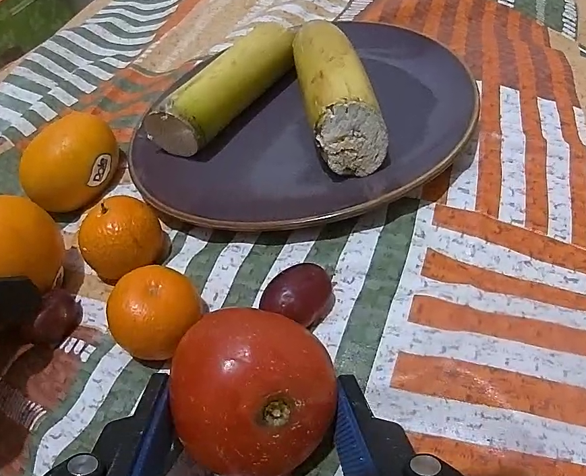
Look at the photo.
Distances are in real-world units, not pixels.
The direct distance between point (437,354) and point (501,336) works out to 1 inch.
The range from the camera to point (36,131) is 11 inches.
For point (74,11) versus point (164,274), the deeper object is point (74,11).
